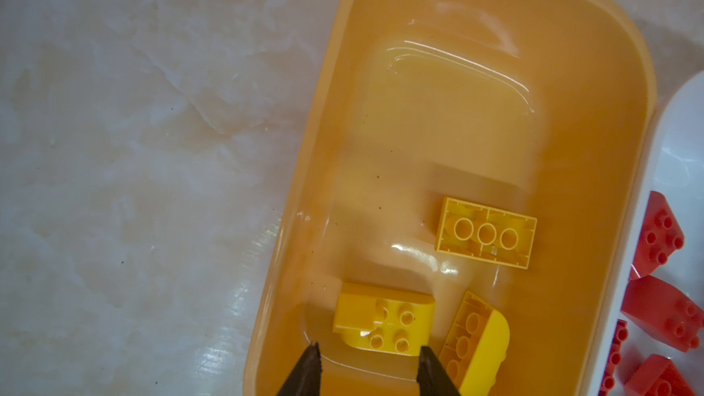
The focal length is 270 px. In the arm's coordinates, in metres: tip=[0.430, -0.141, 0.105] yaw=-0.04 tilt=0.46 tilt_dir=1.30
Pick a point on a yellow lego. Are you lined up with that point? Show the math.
Yellow lego: pixel (383, 319)
Spot straight below the gripper: (351, 287)
Offset right in the picture ≈ 0.019 m
Offset up in the picture ≈ -0.017 m
Picture right, in the arm's axes = (cos(yaw), sin(yaw)) = (cos(-0.04), sin(-0.04)) = (0.999, -0.040)
Picture up, in the arm's axes = (-sin(yaw), cos(yaw)) = (0.040, 0.999)
Move = offset right × picture right + offset up × picture up = 0.019 × (0.999, -0.040) + (-0.017) × (0.040, 0.999) = (0.018, -0.018) m
Goal = tip + move = (0.430, -0.141) + (0.018, -0.018) = (0.448, -0.159) m
Distance to move = √(0.018² + (-0.018)²) = 0.025 m
Lined up (within 0.02 m)? 0.025 ≥ 0.02, so no
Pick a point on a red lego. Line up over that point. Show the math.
Red lego: pixel (657, 389)
Spot straight below the gripper: (351, 287)
Offset right in the picture ≈ 0.213 m
Offset up in the picture ≈ -0.072 m
Picture right, in the arm's axes = (cos(yaw), sin(yaw)) = (cos(-0.04), sin(-0.04)) = (0.999, -0.040)
Picture up, in the arm's axes = (-sin(yaw), cos(yaw)) = (0.040, 0.999)
Move = offset right × picture right + offset up × picture up = 0.213 × (0.999, -0.040) + (-0.072) × (0.040, 0.999) = (0.210, -0.080) m
Goal = tip + move = (0.430, -0.141) + (0.210, -0.080) = (0.640, -0.221) m
Distance to move = √(0.210² + (-0.080)²) = 0.225 m
Lined up to begin with (within 0.02 m)? 0.225 ≥ 0.02, so no
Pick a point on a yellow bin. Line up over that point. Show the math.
Yellow bin: pixel (485, 94)
Spot straight below the gripper: (351, 287)
Offset right in the picture ≈ 0.093 m
Offset up in the picture ≈ 0.121 m
Picture right, in the arm's axes = (cos(yaw), sin(yaw)) = (cos(-0.04), sin(-0.04)) = (0.999, -0.040)
Picture up, in the arm's axes = (-sin(yaw), cos(yaw)) = (0.040, 0.999)
Move = offset right × picture right + offset up × picture up = 0.093 × (0.999, -0.040) + 0.121 × (0.040, 0.999) = (0.098, 0.117) m
Goal = tip + move = (0.430, -0.141) + (0.098, 0.117) = (0.528, -0.024) m
Distance to move = √(0.098² + 0.117²) = 0.153 m
Lined up to begin with (within 0.02 m)? 0.153 ≥ 0.02, so no
